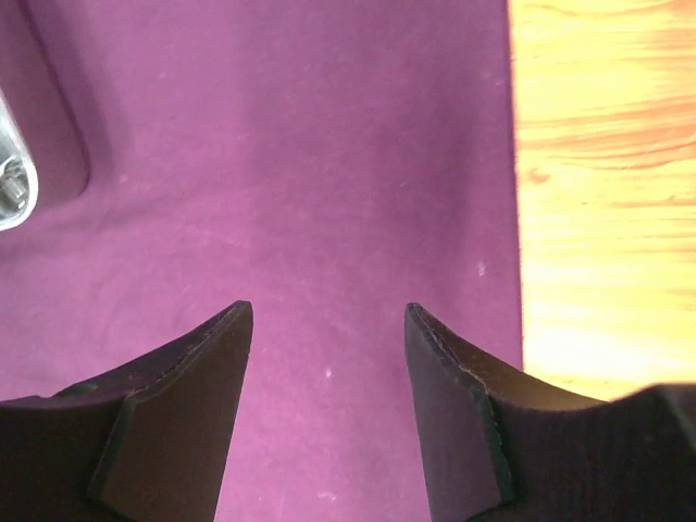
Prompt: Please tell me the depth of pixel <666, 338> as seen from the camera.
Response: ~0.212 metres

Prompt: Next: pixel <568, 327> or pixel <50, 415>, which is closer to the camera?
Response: Pixel <50, 415>

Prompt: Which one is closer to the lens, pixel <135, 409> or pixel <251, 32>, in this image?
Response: Pixel <135, 409>

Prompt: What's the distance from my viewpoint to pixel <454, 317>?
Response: ~0.232 metres

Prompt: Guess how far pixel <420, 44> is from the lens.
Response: ~0.197 metres

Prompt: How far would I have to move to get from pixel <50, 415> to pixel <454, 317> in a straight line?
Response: ~0.207 metres

